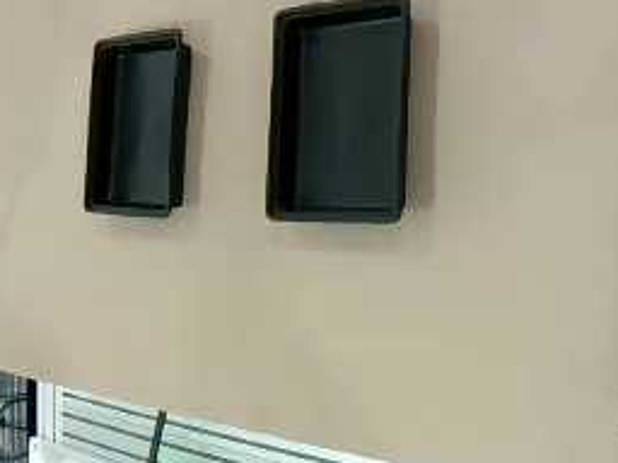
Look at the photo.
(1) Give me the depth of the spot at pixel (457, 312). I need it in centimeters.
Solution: 68.2 cm.
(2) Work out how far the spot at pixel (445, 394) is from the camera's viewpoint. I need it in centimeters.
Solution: 68.7 cm.
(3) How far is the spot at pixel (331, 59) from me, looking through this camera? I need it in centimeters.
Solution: 76.1 cm.
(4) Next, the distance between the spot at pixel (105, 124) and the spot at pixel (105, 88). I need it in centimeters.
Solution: 4.0 cm.
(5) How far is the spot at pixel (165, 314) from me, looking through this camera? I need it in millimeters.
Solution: 883 mm.
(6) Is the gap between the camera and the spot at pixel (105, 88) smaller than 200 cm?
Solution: Yes.
